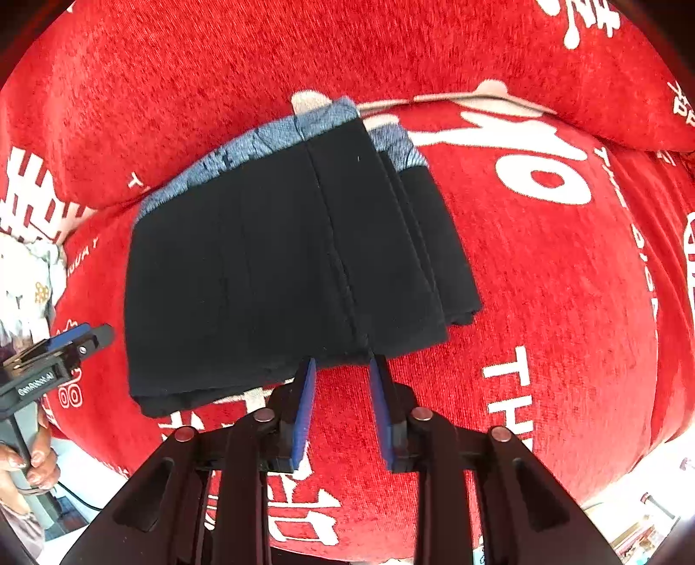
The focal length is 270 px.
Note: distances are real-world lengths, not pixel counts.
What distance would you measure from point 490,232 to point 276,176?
170mm

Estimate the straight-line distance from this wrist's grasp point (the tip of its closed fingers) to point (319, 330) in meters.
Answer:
0.025

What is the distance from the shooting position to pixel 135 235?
194 mm

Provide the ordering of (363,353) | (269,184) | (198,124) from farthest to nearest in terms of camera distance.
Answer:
(198,124) → (269,184) → (363,353)

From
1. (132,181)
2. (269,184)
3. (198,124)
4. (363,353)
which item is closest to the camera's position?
(363,353)

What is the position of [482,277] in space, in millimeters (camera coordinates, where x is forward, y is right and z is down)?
(184, 108, -15)

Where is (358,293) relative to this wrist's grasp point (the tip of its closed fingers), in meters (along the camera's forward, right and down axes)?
(0.009, 0.008, -0.038)

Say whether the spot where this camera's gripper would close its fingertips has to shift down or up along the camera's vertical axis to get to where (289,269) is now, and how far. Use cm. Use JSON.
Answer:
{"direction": "up", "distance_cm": 5.2}

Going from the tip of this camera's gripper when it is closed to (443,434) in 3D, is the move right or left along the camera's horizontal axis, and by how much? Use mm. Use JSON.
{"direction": "right", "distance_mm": 28}

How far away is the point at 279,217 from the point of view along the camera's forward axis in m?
0.158

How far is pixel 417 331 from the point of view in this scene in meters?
0.131

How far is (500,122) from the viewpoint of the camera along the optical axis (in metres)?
0.209

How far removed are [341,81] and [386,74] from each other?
0.138 feet

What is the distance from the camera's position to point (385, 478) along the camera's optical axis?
173 millimetres

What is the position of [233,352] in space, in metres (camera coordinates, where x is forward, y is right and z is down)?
(0.152, -0.066, 0.034)

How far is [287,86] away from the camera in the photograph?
18.7cm

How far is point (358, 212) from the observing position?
0.484 ft

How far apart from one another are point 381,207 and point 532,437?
20.8 cm

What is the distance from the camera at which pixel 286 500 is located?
0.620 ft

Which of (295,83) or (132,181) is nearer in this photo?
(295,83)

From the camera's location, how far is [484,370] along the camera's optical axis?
0.171 meters

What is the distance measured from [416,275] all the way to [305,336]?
6.7cm

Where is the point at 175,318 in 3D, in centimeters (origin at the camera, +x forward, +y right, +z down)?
(16.8, -12.0, 1.6)

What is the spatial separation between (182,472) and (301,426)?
40 millimetres

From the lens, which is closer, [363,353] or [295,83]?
[363,353]

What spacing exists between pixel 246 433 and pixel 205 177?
19.4cm

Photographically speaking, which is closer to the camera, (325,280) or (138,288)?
(325,280)
